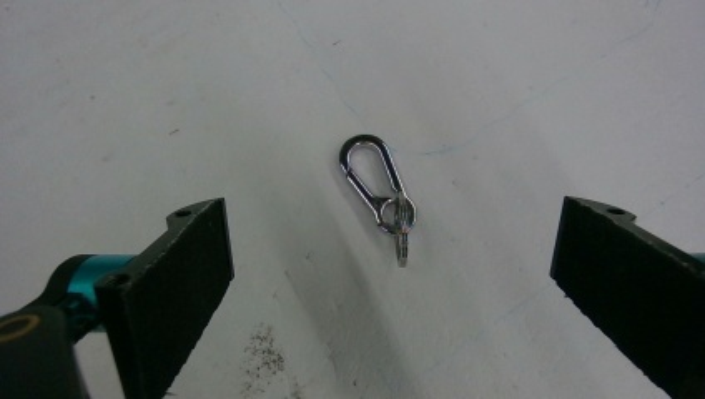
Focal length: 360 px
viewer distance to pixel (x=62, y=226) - 0.159 meters
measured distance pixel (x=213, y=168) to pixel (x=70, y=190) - 0.065 meters
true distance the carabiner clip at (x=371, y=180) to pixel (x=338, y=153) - 0.020 meters
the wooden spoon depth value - no wooden spoon visible
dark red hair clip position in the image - no dark red hair clip visible
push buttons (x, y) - no push buttons visible
